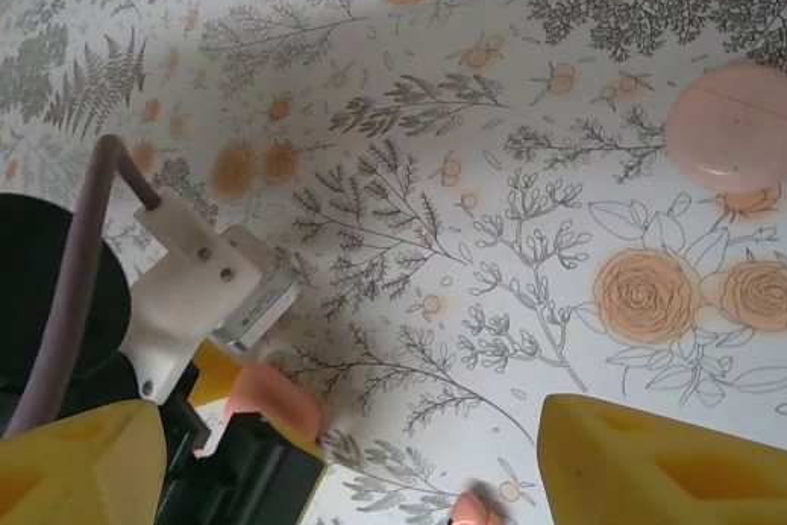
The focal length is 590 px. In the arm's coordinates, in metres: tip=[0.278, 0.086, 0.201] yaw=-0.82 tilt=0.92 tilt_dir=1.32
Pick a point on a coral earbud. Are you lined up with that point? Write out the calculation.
Coral earbud: pixel (472, 518)
Spot straight below the gripper: (612, 391)
Gap right in the image ≈ -0.060 m
Gap up in the image ≈ -0.052 m
Image right, in the arm's axes = (cos(yaw), sin(yaw)) = (cos(-0.82), sin(-0.82)) = (0.682, -0.731)
Image up, in the arm's axes = (-sin(yaw), cos(yaw)) = (0.731, 0.682)
Move = gap right × image right + gap up × image up = -0.060 × (0.682, -0.731) + (-0.052) × (0.731, 0.682) = (-0.079, 0.008) m
Goal = tip + move = (0.278, 0.086) + (-0.079, 0.008) = (0.199, 0.094) m
Length of the move = √((-0.079)² + 0.008²) = 0.079 m
Lined up (within 0.02 m)? 0.079 ≥ 0.02, so no
